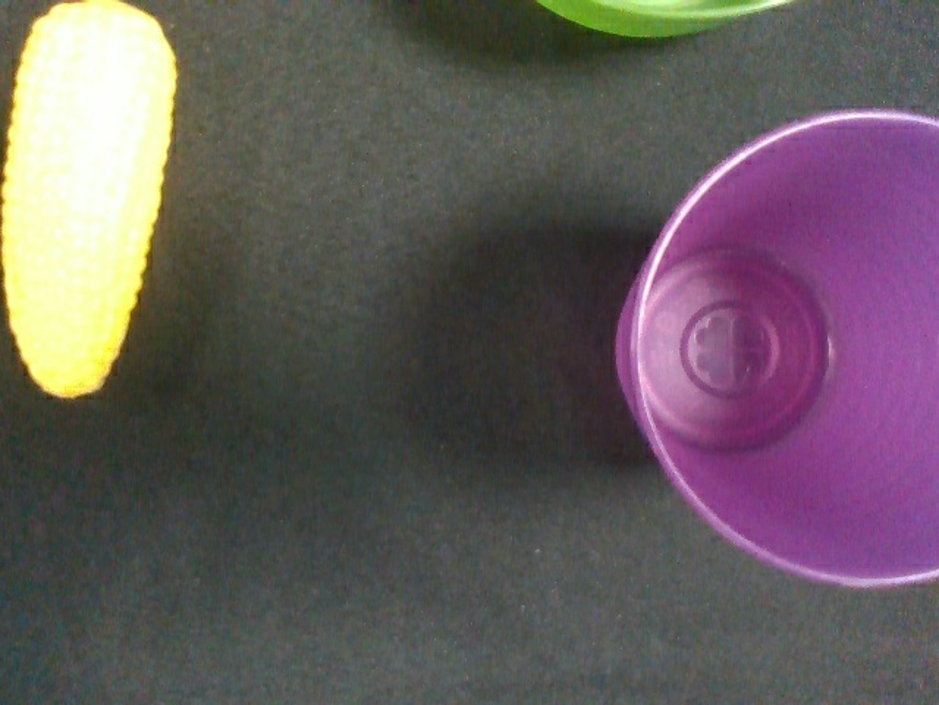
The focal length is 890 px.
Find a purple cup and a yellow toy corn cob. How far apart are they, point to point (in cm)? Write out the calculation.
Purple cup: at (801, 353), depth ~ 22.3 cm
Yellow toy corn cob: at (85, 191), depth ~ 20.3 cm
Offset across the image ~ 17.3 cm
Depth offset = 22.3 - 20.3 = 2.0 cm
Total distance = sqrt(offset across the image**2 + depth offset**2) = sqrt(17.3**2 + 2.0**2) = 17.4 cm
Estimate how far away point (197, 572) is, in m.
0.232
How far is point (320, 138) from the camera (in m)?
0.230
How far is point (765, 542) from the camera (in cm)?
15.0
